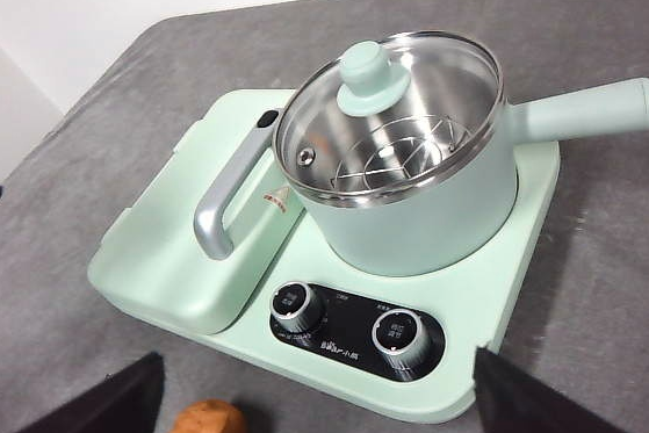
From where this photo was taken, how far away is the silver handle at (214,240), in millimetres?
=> I'd say 396 mm.
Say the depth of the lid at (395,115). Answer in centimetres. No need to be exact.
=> It's 34 cm away.
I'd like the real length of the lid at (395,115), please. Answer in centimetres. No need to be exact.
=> I make the lid at (395,115) about 15 cm.
